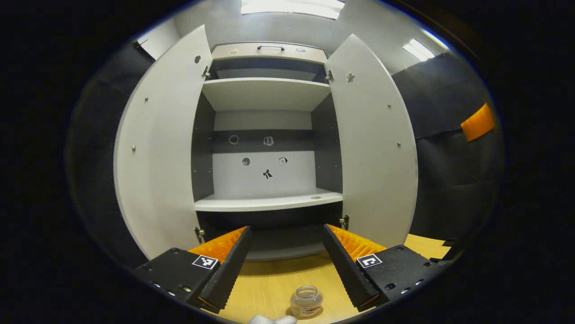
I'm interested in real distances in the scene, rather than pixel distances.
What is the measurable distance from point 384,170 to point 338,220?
278 millimetres

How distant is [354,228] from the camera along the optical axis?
36.7 centimetres

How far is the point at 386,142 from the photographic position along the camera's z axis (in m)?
0.267

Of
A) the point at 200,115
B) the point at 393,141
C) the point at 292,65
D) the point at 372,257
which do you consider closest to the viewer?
the point at 372,257

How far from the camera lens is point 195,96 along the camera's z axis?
29.9 centimetres

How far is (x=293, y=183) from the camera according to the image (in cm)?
67.0

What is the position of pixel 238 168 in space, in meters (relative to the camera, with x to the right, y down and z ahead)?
(-0.225, 0.021, 0.605)

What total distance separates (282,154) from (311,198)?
11.46 inches

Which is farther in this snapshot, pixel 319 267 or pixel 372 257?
pixel 319 267

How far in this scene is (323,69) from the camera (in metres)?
0.475

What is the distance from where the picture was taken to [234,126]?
0.596 m

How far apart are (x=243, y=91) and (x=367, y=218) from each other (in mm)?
605

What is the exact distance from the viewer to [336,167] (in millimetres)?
496

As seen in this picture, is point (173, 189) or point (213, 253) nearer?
point (213, 253)

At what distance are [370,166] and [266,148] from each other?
44.7 centimetres

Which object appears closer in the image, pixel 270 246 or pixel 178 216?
pixel 178 216

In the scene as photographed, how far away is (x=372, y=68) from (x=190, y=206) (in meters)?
0.610

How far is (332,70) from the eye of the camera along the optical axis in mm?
411

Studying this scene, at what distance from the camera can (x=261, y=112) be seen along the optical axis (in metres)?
0.626

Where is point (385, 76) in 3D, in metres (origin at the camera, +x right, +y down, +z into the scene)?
(0.216, -0.228, 0.213)

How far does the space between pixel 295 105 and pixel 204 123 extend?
39.8 cm

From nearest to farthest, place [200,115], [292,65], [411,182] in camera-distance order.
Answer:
[411,182]
[200,115]
[292,65]

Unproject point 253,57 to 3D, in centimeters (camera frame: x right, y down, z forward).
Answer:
(-14.0, -45.8, 39.0)
